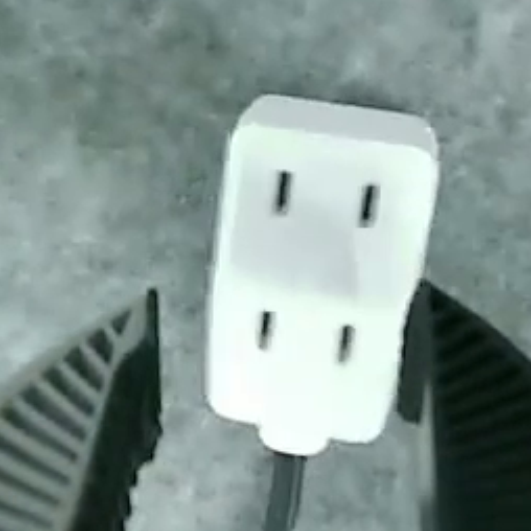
Determine whether the white plastic block at (x=327, y=208) is wider than 2 inches. (Y/N) N.
What is the maximum extent of the white plastic block at (x=327, y=208) in inches? 2.1 inches.
How far off is the white plastic block at (x=327, y=208) from whoever took this picture in inches? 5.2 inches.
